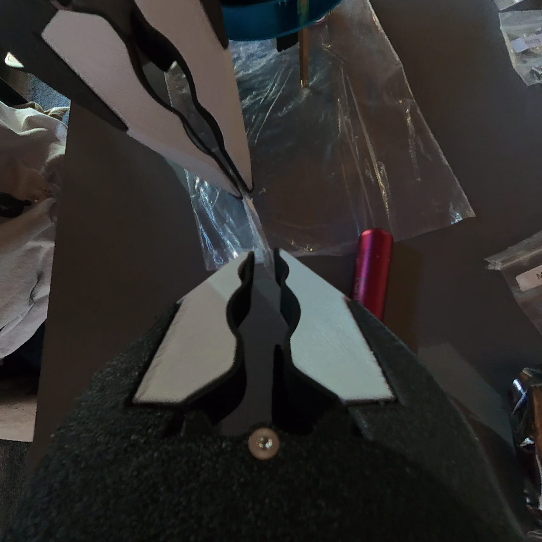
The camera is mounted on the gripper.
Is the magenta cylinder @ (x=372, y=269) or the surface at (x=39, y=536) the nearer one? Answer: surface at (x=39, y=536)
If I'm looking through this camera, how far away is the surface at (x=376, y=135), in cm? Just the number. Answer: 18.6
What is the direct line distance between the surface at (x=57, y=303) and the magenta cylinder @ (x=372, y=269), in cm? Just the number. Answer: 22.2
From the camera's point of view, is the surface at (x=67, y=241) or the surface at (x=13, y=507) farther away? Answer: surface at (x=13, y=507)
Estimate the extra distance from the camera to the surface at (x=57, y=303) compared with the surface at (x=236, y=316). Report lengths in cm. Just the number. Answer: 8.9
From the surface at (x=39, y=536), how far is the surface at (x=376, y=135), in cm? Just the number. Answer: 22.9
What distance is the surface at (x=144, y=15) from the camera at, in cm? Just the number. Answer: 10.8
